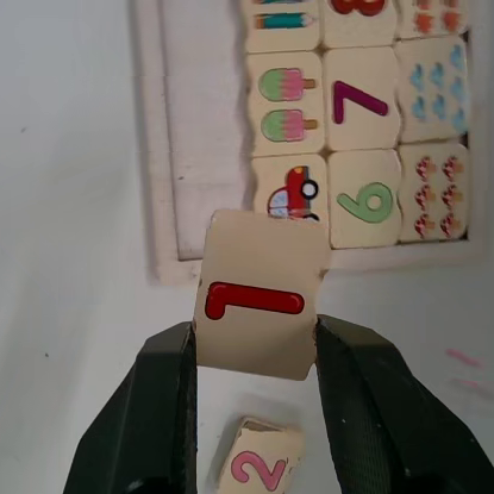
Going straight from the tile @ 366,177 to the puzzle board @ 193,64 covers 0.07 metres.
